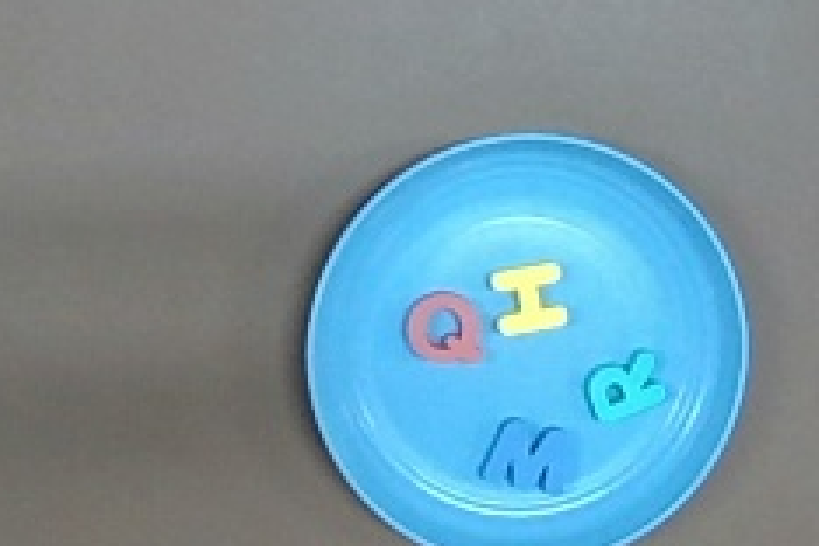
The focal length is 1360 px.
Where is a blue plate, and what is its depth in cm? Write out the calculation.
Position in the image: (530, 337)
Endpoints: (309, 351), (747, 351)
Apparent size = 747 - 309 = 438 px
True size ~ 19.6 cm
Distance from the camera = focal length * true size / apparent size = 1360 * 19.6 / 438 = 60.9 cm
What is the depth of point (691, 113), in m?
0.619
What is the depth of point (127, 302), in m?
0.618
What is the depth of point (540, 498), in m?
0.625
